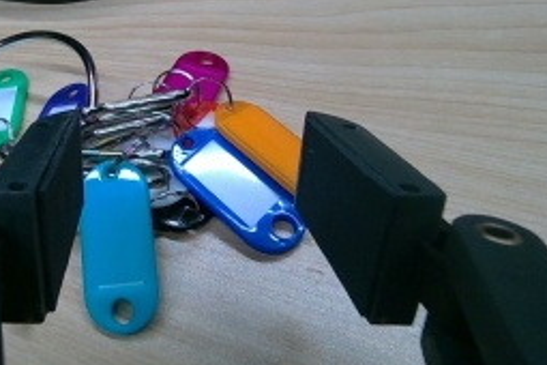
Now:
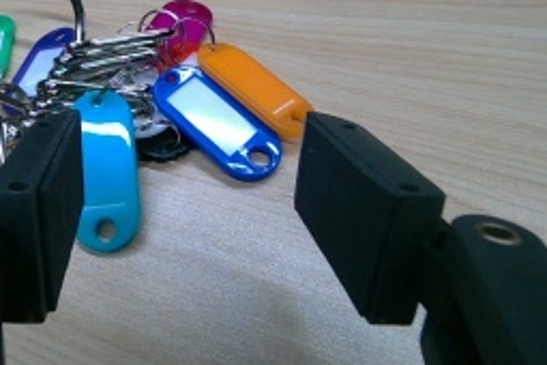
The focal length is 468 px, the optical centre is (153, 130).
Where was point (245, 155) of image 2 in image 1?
[268, 224]
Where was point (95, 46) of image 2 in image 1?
[108, 110]
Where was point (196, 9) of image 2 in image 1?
[212, 61]
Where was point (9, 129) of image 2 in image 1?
hidden
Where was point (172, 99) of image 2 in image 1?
[189, 165]
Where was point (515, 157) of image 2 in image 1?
out of view
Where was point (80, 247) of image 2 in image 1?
[96, 329]
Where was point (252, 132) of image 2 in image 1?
[273, 199]
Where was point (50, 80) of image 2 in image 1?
hidden
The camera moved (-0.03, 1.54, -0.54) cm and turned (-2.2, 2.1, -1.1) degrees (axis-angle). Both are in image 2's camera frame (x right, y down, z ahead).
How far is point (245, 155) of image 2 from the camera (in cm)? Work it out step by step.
In image 1: (268, 224)
Lens distortion: small
Corrected for the turn = (268, 224) rotated by (2.2, -2.1, 1.1) degrees = (248, 207)
Parallax in y = 207 - 155 = 52 px
Pixels from centre = 207 - 130 = 77 px
Depth = (focal length × move down - pixels from centre × move ahead) / parallax = (468 × 1.54 - 77 × (-0.54)) / 52 = (720.72 - (-41.58)) / 52 = 762.3 / 52 = 14.7 cm
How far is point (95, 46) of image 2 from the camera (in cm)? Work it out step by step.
In image 1: (108, 110)
Lens distortion: small
Corrected for the turn = (108, 110) rotated by (2.2, -2.1, 1.1) degrees = (91, 91)
Parallax in y = 91 - 46 = 45 px
Pixels from centre = 91 - 130 = -39 px
Depth = (focal length × move down - pixels from centre × move ahead) / parallax = (468 × 1.54 - (-39) × (-0.54)) / 45 = (720.72 - 21.06) / 45 = 699.66 / 45 = 15.5 cm
